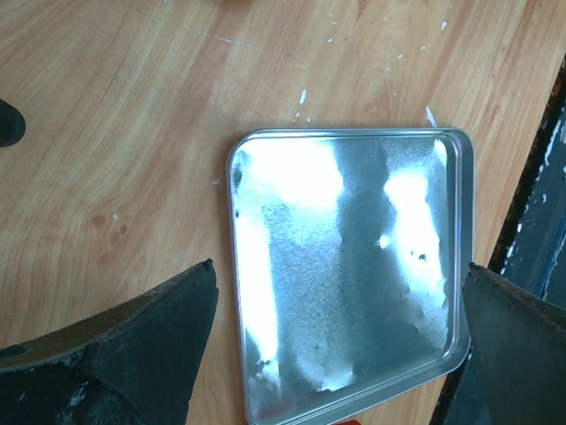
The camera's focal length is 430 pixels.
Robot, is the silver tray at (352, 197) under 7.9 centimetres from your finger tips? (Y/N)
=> N
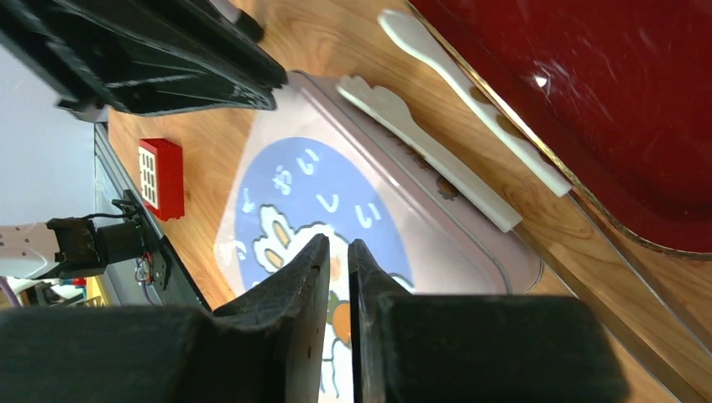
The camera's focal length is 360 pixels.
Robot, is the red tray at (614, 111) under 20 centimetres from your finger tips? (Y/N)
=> Y
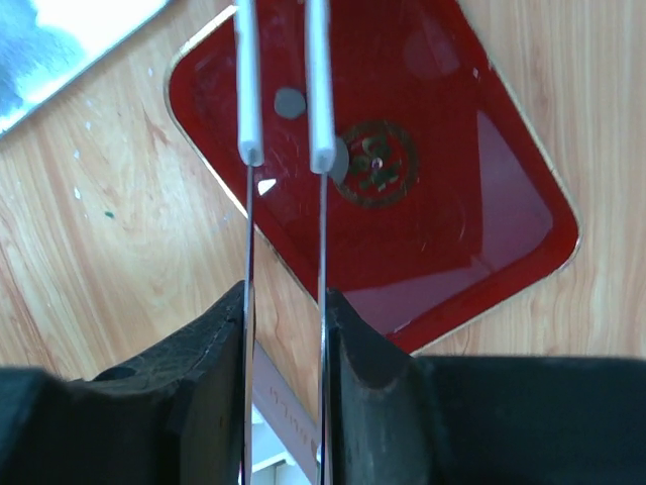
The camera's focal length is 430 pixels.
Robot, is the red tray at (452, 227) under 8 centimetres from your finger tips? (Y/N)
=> N
